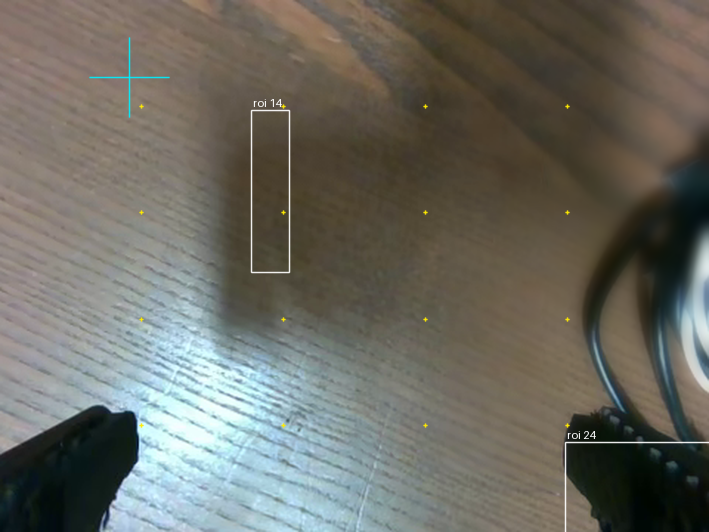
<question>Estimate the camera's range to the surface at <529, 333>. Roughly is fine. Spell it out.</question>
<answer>Seventeen centimetres</answer>
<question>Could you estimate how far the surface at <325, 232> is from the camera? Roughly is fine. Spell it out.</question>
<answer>Sixteen centimetres</answer>
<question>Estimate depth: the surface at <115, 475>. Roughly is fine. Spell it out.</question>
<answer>Nine centimetres</answer>
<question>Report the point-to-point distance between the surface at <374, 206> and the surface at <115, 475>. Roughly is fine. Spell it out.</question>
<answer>Ten centimetres</answer>
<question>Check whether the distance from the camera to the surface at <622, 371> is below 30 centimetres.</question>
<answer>Yes</answer>
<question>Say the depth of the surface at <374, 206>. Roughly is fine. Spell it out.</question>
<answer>Sixteen centimetres</answer>
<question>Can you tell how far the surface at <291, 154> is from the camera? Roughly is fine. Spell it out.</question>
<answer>Fifteen centimetres</answer>
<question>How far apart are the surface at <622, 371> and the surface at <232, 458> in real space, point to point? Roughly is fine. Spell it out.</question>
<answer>Fourteen centimetres</answer>
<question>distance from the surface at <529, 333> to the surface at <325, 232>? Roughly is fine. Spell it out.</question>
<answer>Eight centimetres</answer>
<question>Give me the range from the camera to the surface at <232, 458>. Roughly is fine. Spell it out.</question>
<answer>Sixteen centimetres</answer>
